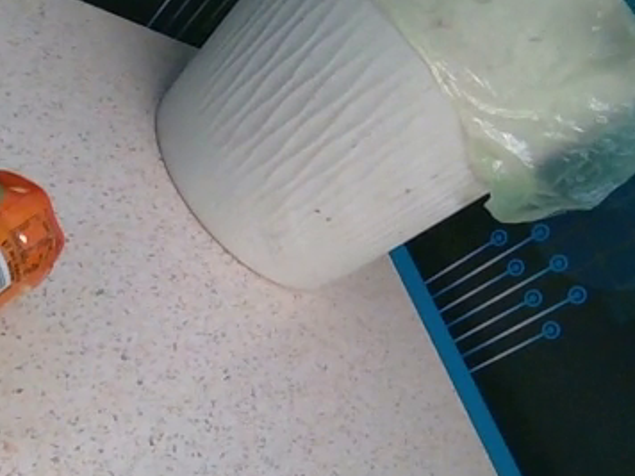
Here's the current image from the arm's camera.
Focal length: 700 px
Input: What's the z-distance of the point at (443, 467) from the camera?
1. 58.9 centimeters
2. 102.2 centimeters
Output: 1. 58.9 centimeters
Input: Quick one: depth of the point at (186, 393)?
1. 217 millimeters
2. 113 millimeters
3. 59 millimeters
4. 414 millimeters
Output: 4. 414 millimeters
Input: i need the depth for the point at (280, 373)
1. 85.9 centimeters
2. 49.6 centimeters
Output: 2. 49.6 centimeters
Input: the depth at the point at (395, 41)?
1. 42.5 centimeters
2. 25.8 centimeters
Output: 1. 42.5 centimeters
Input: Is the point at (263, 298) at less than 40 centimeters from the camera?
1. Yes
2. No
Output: 2. No
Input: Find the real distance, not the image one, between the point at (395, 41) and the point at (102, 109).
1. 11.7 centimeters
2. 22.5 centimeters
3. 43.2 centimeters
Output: 2. 22.5 centimeters
